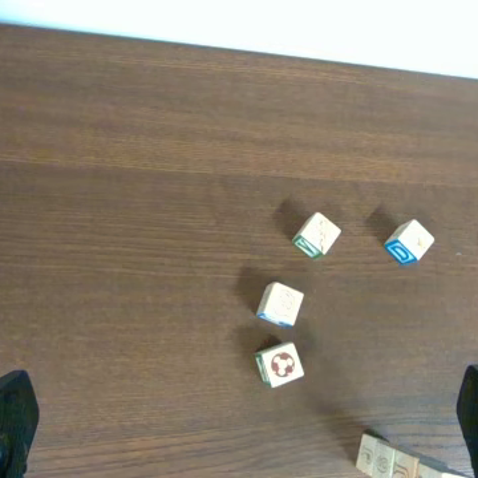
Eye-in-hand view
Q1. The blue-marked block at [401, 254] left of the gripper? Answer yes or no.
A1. no

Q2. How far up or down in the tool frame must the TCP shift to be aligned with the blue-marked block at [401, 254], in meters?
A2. down: 0.135 meters

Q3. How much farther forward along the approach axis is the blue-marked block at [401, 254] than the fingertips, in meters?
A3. 0.319 meters

